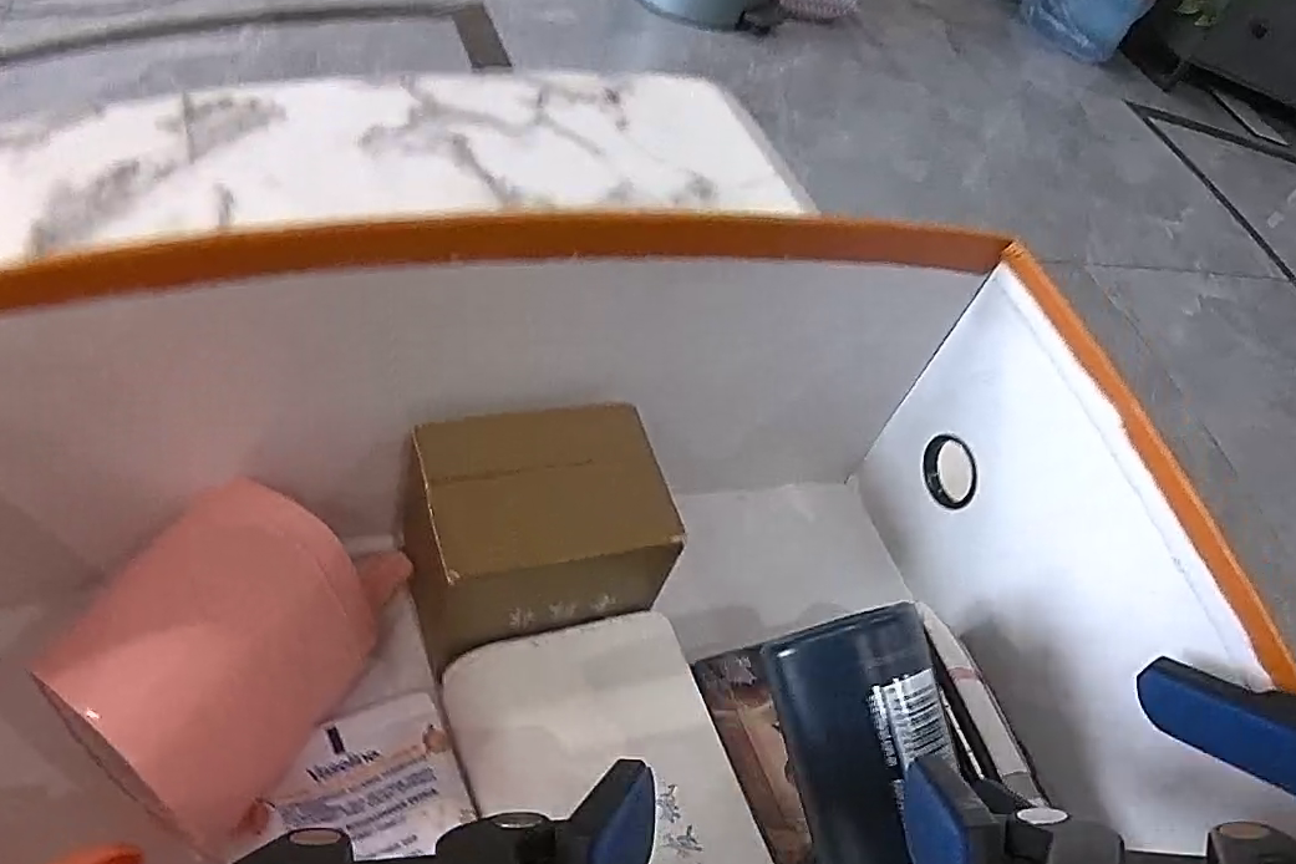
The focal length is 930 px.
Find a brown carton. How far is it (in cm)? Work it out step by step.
Pixel: (538, 522)
Edges: (500, 415), (566, 624)
Apparent span = sqrt((566 - 500)**2 + (624 - 415)**2) = 219 px
True span ~ 5.2 cm
Depth = focal length * true span / apparent span = 930 * 5.2 / 219 = 22.1 cm
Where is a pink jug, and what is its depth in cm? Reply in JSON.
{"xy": [207, 662], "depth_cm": 16.0}
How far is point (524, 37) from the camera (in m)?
1.175
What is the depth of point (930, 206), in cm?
128.1
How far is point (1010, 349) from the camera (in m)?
0.251
